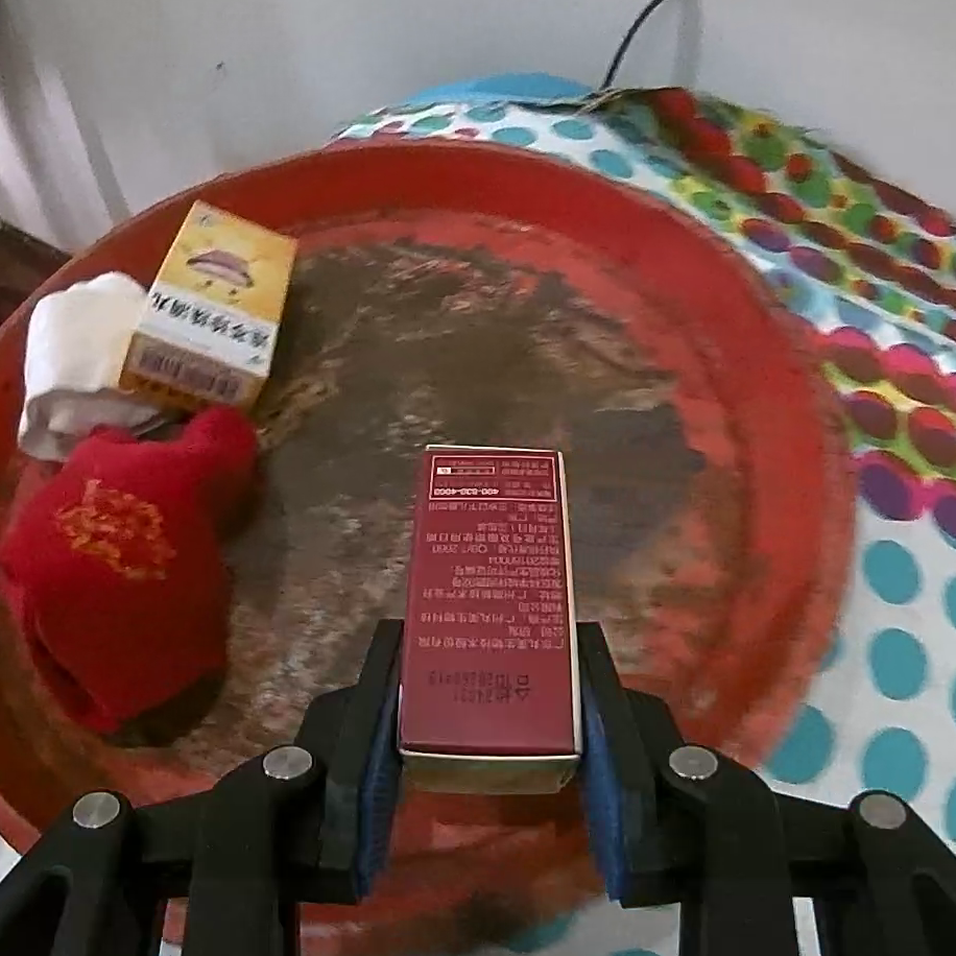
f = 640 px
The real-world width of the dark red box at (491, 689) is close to 2.8 centimetres.
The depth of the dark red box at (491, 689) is 9.7 centimetres.
